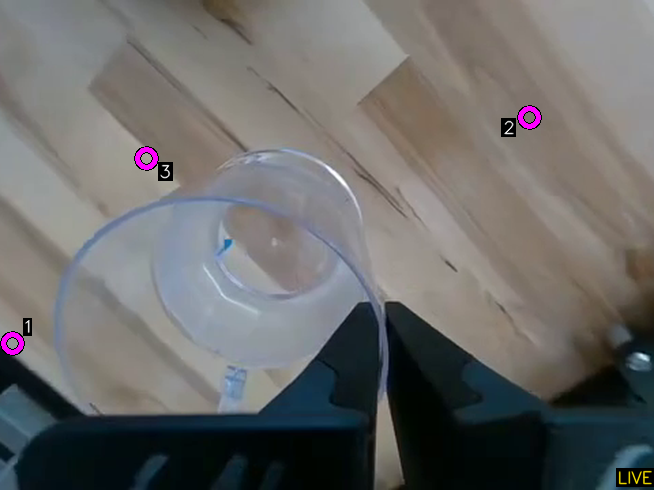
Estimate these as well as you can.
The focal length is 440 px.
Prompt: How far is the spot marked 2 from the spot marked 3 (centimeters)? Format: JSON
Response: {"estimate_cm": 19.7}

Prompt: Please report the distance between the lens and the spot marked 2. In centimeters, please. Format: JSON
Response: {"estimate_cm": 20.6}

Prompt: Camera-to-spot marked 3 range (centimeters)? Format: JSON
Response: {"estimate_cm": 24.1}

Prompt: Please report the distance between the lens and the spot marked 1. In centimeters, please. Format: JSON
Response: {"estimate_cm": 30.0}

